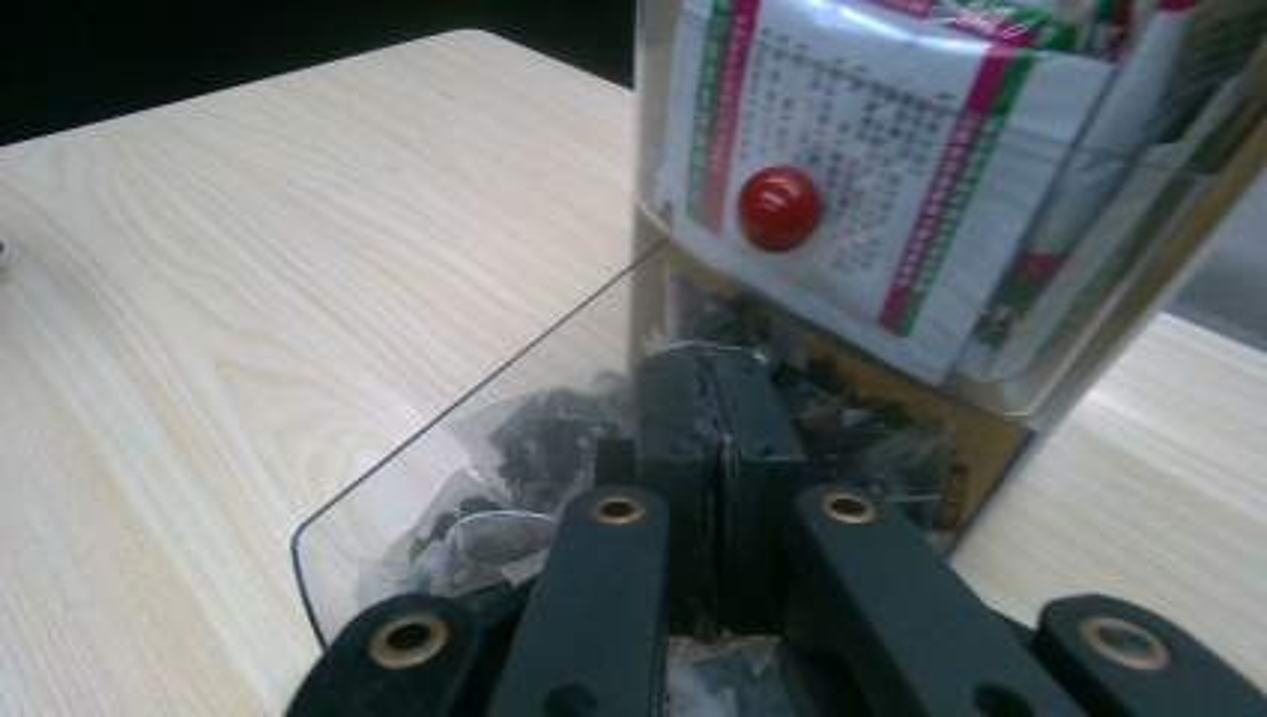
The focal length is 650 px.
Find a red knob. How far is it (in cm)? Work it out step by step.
Location: (778, 207)
Edge pixels: (747, 239), (809, 178)
Span in the image = √((809 - 747)² + (239 - 178)²) = 87 px
True span ≈ 1.7 cm
Depth = focal length × true span / span in the image = 650 × 1.7 / 87 = 12.7 cm
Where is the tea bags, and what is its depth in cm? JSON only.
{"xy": [521, 440], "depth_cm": 18.7}
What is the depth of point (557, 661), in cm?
5.1
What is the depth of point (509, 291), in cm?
32.7
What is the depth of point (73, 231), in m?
0.349
